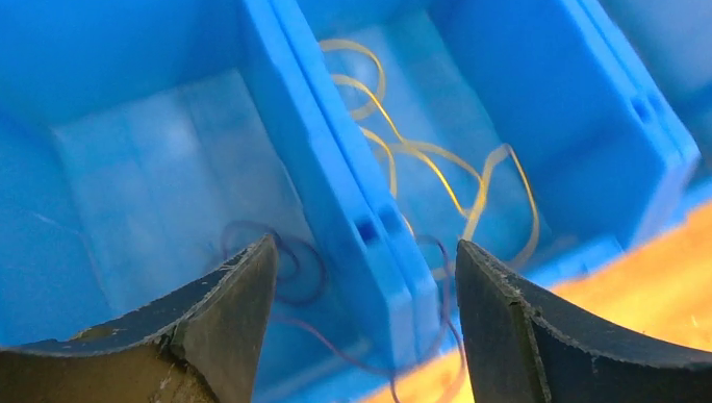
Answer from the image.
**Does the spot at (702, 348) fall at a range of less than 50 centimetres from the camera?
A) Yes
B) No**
A)

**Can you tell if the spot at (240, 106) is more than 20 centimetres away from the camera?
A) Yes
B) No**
A)

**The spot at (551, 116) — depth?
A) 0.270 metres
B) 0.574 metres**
A)

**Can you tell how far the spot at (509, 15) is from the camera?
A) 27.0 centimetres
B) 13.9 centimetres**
A)

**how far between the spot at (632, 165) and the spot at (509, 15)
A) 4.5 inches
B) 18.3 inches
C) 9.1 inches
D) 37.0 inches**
A)

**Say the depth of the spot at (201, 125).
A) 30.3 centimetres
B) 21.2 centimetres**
A)

